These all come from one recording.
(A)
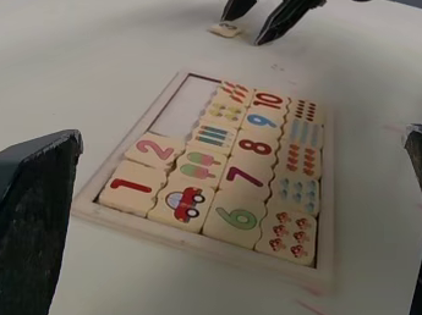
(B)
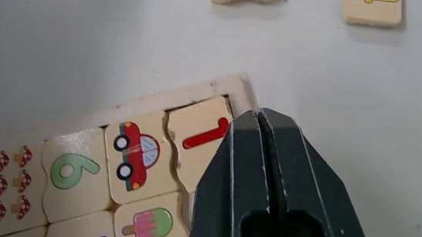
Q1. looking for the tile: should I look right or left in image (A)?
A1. left

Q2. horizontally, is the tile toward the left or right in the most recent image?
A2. left

